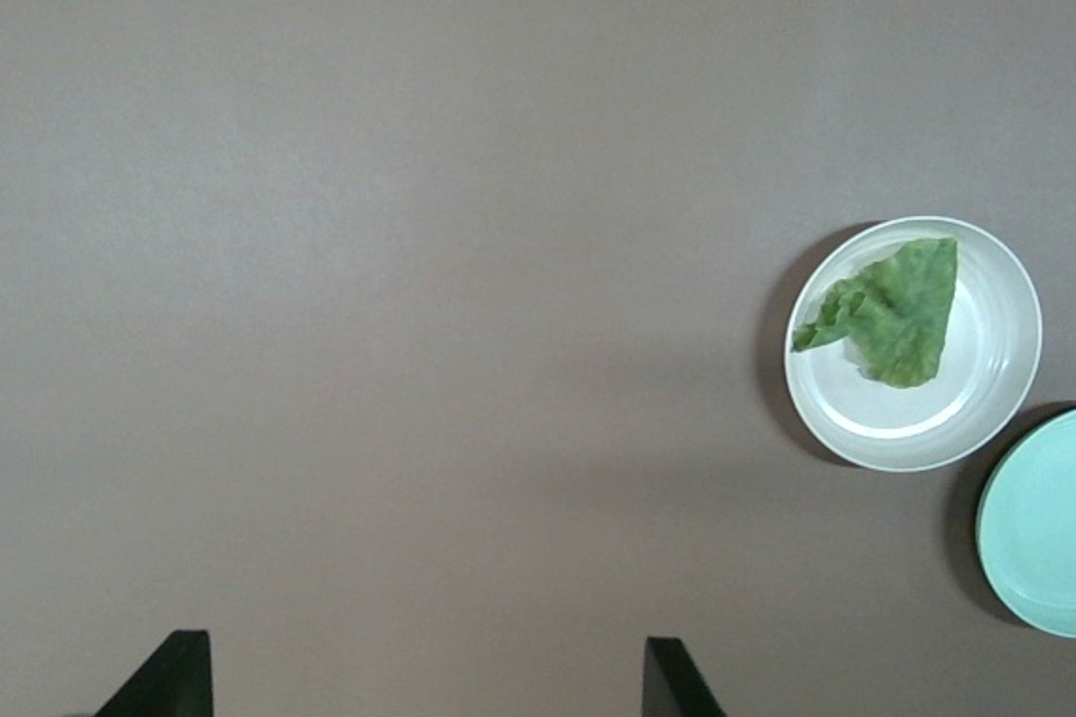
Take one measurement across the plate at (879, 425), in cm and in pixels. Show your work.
Physical size ≈ 19.6 cm
Edges: (912, 217), (912, 469)
Size in pixels = 469 − 217 = 252 px
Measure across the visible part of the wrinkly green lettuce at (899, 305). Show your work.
Physical size ≈ 9.2 cm
Edges: (830, 288), (947, 318)
Size in pixels = √((947 − 830)² + (318 − 288)²) = 121 px
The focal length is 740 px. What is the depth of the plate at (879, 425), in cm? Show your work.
Distance from the camera = focal length × physical size ÷ size in pixels = 740 × 19.6 ÷ 252 = 57.6 cm
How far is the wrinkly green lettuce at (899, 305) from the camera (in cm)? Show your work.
Distance from the camera = focal length × physical size ÷ size in pixels = 740 × 9.2 ÷ 121 = 56.3 cm
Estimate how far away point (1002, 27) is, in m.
0.549
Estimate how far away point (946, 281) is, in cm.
55.8
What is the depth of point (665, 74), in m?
0.555
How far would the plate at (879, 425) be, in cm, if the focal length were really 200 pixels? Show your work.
Distance from the camera = focal length × physical size ÷ size in pixels = 200 × 19.6 ÷ 252 = 15.6 cm
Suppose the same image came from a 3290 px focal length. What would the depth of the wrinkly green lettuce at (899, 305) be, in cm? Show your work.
Distance from the camera = focal length × physical size ÷ size in pixels = 3290 × 9.2 ÷ 121 = 250.1 cm
